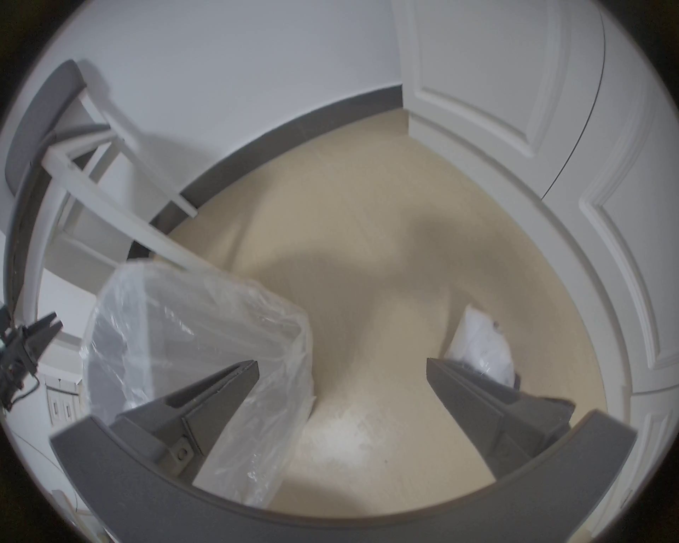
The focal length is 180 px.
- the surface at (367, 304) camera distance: 28.6cm.
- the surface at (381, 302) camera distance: 28.3cm.
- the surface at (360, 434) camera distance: 20.9cm.
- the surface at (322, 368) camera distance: 26.2cm.
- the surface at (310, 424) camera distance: 22.9cm.
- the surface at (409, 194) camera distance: 35.5cm.
